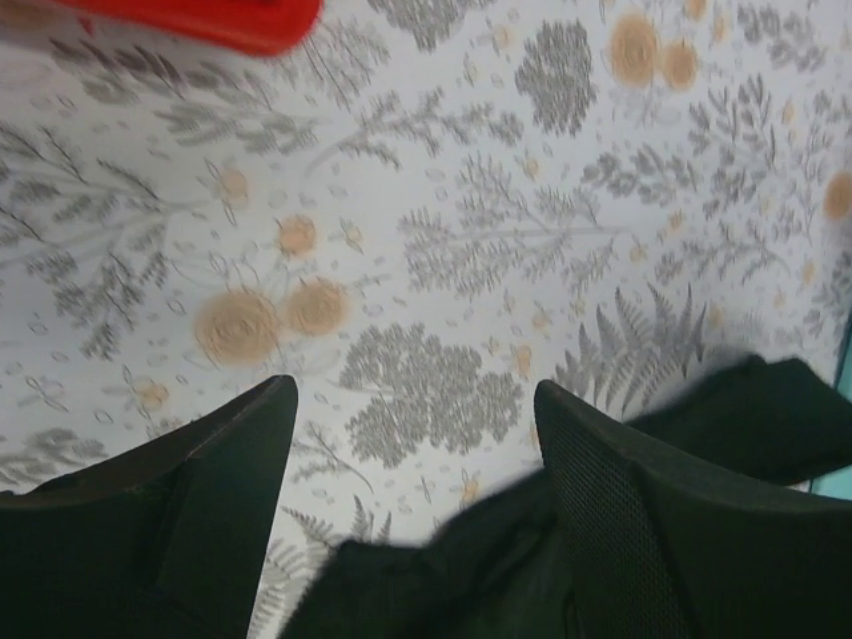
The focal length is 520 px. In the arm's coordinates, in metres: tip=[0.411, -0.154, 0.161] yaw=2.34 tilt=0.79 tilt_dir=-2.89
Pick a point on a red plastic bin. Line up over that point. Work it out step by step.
Red plastic bin: at (258, 27)
Going straight down, the gripper lands at: (294, 307)
Error right in the picture ≈ -0.026 m
Error up in the picture ≈ 0.106 m
Picture right, in the arm's axes = (cos(yaw), sin(yaw)) = (cos(2.34), sin(2.34)) = (-0.696, 0.718)
Picture up, in the arm's axes = (-sin(yaw), cos(yaw)) = (-0.718, -0.696)
Move = error right × picture right + error up × picture up = -0.026 × (-0.696, 0.718) + 0.106 × (-0.718, -0.696) = (-0.058, -0.092) m
Goal = tip + move = (0.411, -0.154) + (-0.058, -0.092) = (0.353, -0.246) m
Length of the move = √((-0.058)² + (-0.092)²) = 0.109 m
Already lined up (within 0.02 m)? 0.109 ≥ 0.02, so no
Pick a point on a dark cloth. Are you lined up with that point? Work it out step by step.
Dark cloth: at (493, 578)
Going straight down, the gripper lands at: (294, 307)
Error right in the picture ≈ 0.130 m
Error up in the picture ≈ -0.202 m
Picture right, in the arm's axes = (cos(yaw), sin(yaw)) = (cos(2.34), sin(2.34)) = (-0.696, 0.718)
Picture up, in the arm's axes = (-sin(yaw), cos(yaw)) = (-0.718, -0.696)
Move = error right × picture right + error up × picture up = 0.130 × (-0.696, 0.718) + (-0.202) × (-0.718, -0.696) = (0.055, 0.234) m
Goal = tip + move = (0.411, -0.154) + (0.055, 0.234) = (0.466, 0.080) m
Length of the move = √(0.055² + 0.234²) = 0.240 m
Lined up (within 0.02 m)? 0.240 ≥ 0.02, so no
